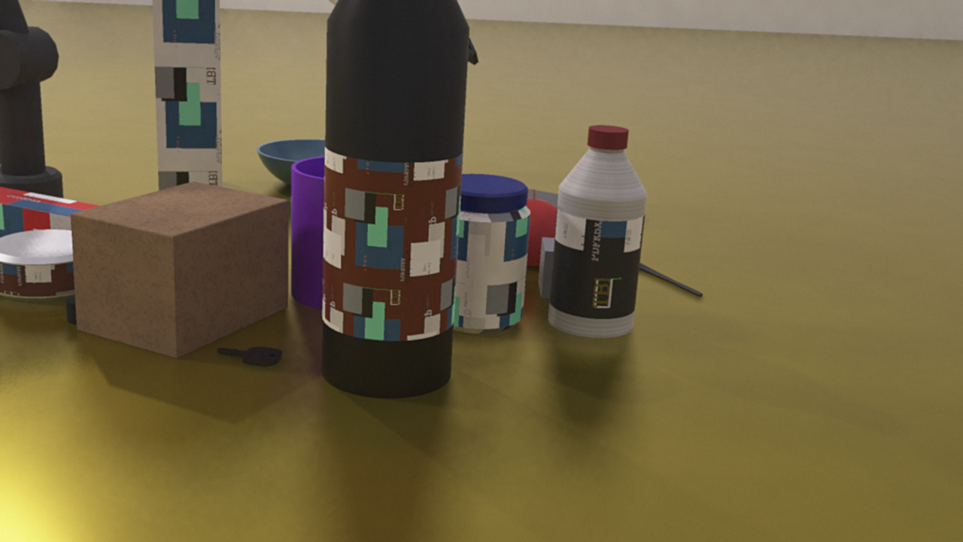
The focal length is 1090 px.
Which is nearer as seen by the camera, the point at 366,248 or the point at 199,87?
the point at 366,248

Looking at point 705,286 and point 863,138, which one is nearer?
point 705,286

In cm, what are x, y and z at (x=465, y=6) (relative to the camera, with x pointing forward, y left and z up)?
(345.5, 5.1, 84.1)

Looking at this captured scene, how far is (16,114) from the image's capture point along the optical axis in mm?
1037

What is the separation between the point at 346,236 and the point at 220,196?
186 mm

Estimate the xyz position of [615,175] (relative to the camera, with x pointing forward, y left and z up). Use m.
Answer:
(0.800, -0.098, 0.071)

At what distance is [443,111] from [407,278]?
10.6 cm

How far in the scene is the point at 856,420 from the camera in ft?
2.331

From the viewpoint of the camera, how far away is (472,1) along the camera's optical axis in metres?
3.455

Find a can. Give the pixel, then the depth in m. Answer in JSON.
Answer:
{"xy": [37, 266], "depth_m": 0.818}

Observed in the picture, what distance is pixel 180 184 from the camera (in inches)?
45.45

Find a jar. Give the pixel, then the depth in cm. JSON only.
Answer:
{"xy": [491, 254], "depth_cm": 79.6}

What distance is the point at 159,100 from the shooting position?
1.123 meters

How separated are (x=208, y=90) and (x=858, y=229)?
2.344 ft

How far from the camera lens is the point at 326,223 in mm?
690

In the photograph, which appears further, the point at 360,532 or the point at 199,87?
the point at 199,87

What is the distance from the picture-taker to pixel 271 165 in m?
1.192

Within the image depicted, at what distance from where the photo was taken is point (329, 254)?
691mm

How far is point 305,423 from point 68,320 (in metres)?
0.242
